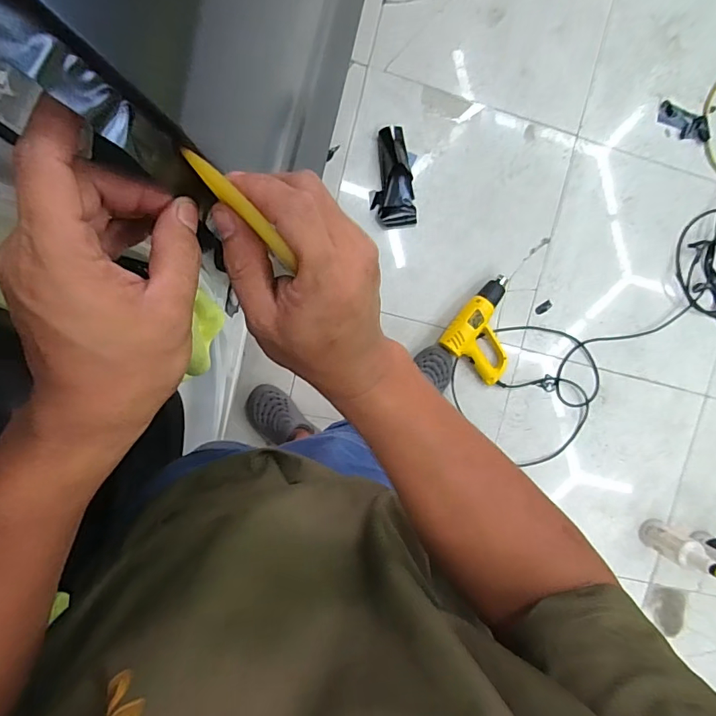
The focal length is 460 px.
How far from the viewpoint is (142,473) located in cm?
75.6

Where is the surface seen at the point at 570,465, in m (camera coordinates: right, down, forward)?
(0.655, 0.335, 1.374)

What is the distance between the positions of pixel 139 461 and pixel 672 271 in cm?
149.9

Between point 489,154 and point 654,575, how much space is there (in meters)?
1.413

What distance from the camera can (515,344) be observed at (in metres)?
1.330

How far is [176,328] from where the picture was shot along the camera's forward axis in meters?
0.212

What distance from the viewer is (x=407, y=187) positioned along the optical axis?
127.4 cm

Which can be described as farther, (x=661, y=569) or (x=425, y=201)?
(x=661, y=569)

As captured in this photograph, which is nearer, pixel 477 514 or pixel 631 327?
pixel 477 514

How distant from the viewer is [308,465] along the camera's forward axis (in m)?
0.467

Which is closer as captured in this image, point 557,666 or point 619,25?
point 557,666

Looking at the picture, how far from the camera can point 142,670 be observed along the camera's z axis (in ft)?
0.644

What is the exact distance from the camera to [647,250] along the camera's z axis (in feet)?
4.493

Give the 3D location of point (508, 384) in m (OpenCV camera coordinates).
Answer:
(0.438, 0.081, 1.315)

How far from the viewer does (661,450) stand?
4.495ft

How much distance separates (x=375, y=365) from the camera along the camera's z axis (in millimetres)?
267

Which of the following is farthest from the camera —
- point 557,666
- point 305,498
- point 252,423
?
point 252,423

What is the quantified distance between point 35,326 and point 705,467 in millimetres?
1753

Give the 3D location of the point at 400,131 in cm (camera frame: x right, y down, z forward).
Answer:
(11.7, -60.7, 127.7)

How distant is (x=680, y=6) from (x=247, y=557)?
6.119ft

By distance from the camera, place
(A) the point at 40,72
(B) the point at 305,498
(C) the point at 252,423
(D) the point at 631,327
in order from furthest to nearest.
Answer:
1. (D) the point at 631,327
2. (C) the point at 252,423
3. (B) the point at 305,498
4. (A) the point at 40,72

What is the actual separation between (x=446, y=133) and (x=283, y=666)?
1.338 metres

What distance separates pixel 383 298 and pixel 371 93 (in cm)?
54.3
